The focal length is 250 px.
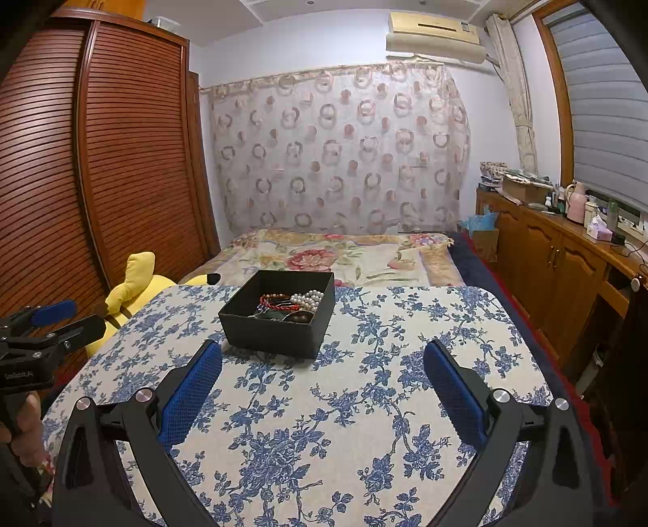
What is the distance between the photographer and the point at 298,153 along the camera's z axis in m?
1.98

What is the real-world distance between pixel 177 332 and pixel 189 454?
22.7 centimetres

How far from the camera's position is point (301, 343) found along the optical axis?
11.17 inches

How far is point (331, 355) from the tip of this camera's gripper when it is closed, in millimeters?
181

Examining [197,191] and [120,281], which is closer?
[120,281]

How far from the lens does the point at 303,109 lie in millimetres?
1794

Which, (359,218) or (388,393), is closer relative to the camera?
(388,393)

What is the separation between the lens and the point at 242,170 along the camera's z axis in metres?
2.10

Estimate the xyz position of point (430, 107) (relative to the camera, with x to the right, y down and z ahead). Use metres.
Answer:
(0.903, -1.386, 1.605)

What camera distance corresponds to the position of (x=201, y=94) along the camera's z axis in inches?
69.58

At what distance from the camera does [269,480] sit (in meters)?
0.16

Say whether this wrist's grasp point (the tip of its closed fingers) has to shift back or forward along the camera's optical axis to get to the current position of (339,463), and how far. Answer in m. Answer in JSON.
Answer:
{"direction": "forward", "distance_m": 0.043}

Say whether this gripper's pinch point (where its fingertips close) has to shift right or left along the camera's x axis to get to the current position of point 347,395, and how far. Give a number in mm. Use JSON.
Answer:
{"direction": "right", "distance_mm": 25}

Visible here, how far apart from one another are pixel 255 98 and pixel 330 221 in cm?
136.3

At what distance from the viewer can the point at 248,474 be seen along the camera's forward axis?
0.529 ft

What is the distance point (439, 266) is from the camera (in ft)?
3.52

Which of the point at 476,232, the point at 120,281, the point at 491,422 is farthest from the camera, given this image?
the point at 476,232

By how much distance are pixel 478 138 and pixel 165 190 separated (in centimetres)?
238.0

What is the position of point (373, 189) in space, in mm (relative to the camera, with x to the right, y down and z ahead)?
(433, -725, 2032)

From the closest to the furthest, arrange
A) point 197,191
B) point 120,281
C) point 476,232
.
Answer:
point 120,281 → point 197,191 → point 476,232

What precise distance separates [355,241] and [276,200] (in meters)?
1.09

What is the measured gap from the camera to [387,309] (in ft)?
1.22

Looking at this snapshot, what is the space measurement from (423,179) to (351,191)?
63.5 centimetres

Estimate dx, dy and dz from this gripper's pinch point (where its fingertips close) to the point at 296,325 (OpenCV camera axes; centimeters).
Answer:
(-3.0, 2.1, 14.2)

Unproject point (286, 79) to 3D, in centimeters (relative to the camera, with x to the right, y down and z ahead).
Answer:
(-31.5, -169.0, 167.3)

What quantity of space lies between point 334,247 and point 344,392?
1.17 metres

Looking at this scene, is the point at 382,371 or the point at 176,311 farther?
the point at 176,311
